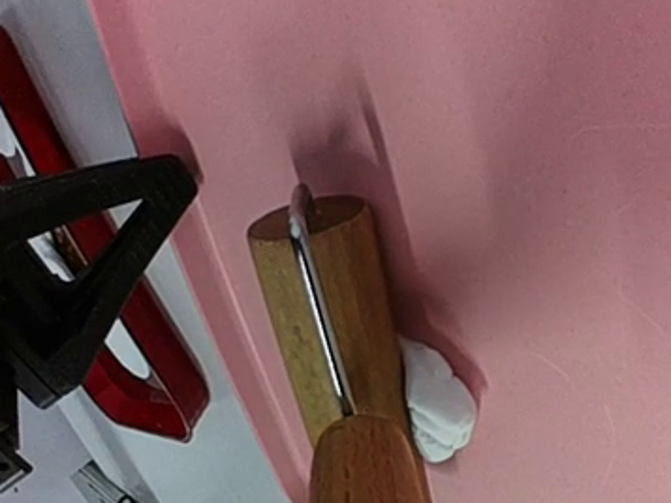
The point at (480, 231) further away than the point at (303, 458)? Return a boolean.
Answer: false
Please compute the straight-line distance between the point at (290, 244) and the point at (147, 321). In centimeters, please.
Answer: 17.2 cm
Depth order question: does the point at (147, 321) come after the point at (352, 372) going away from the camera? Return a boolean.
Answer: true
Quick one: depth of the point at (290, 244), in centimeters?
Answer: 14.2 cm
